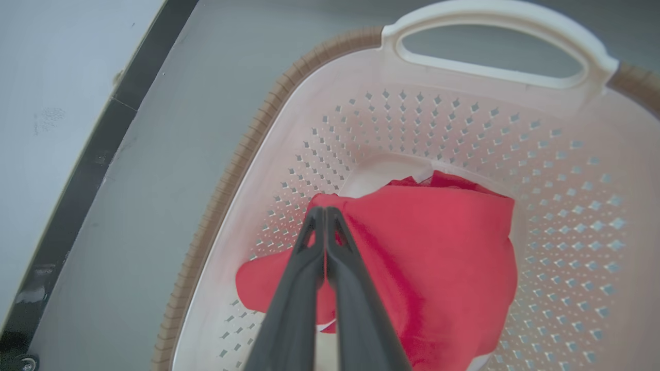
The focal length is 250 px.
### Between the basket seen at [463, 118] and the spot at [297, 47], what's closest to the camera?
The basket seen at [463, 118] is closer.

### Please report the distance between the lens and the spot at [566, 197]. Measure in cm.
Maybe 17.8 cm.

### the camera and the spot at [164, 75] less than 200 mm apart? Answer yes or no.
No

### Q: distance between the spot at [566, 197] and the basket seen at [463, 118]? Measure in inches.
I'd say 3.7 in.

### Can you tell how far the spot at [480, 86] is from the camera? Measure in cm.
The spot at [480, 86] sits about 15.1 cm away.

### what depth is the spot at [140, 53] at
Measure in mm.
Looks like 417 mm.

